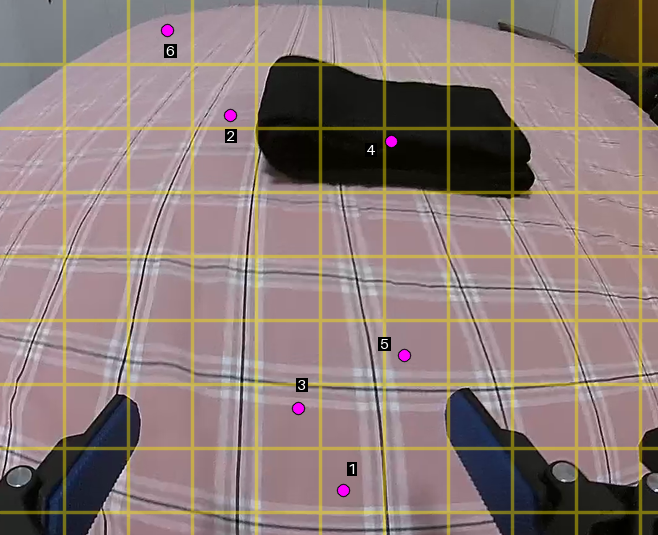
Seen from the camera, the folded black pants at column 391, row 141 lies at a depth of 34.1 cm.
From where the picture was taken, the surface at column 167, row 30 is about 87.8 cm away.
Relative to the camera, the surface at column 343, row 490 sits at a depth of 16.6 cm.
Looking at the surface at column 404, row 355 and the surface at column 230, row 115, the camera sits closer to the surface at column 404, row 355.
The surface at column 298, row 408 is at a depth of 19.5 cm.
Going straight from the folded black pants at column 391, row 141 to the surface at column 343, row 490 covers 29.0 cm.
